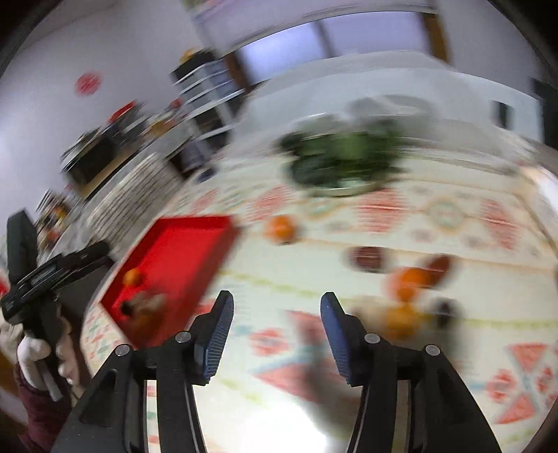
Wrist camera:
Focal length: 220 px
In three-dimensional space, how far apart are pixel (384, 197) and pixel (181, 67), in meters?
1.630
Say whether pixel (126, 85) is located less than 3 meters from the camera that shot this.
Yes
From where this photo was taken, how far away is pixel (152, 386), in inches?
7.6
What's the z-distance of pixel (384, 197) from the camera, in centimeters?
27.3
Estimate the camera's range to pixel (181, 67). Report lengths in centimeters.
103.9
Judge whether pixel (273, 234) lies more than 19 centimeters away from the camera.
Yes
